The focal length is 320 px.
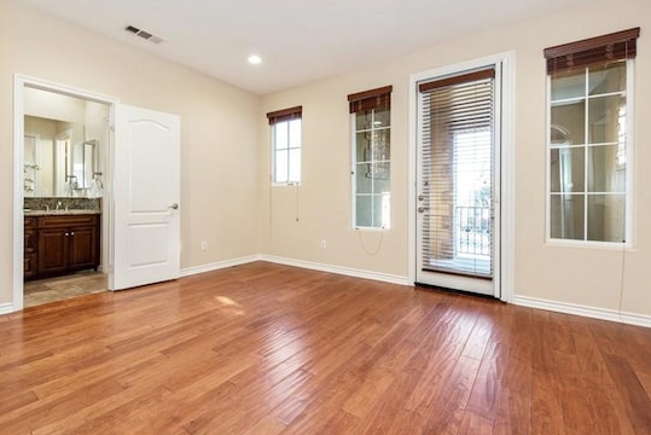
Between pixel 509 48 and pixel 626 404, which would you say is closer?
pixel 626 404

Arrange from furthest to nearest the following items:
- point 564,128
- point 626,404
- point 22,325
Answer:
1. point 564,128
2. point 22,325
3. point 626,404

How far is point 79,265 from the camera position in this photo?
4240 millimetres

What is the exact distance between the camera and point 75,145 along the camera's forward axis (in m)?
4.84

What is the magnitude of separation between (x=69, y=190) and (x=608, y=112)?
6.89 metres

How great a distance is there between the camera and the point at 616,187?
2.95 m

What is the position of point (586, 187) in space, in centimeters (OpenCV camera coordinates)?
(236, -28, 308)

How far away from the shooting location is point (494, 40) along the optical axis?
3374 millimetres

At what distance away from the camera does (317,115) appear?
469cm

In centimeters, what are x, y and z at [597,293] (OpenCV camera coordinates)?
(237, 65, 301)

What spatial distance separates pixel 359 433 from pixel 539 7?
12.2 feet

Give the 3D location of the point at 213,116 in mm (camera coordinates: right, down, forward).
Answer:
(-1658, -1486, 4560)

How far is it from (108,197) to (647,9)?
5.75 metres

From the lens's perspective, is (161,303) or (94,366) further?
(161,303)

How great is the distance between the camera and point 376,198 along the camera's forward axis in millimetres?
4276

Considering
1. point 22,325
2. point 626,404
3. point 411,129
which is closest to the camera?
point 626,404

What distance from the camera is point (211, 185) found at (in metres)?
4.60

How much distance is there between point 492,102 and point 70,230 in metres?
5.40

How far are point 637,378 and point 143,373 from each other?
289 cm

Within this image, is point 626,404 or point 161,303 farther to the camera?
point 161,303

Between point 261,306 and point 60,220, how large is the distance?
3113 millimetres

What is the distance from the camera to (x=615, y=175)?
2948mm

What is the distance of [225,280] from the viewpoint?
405 cm
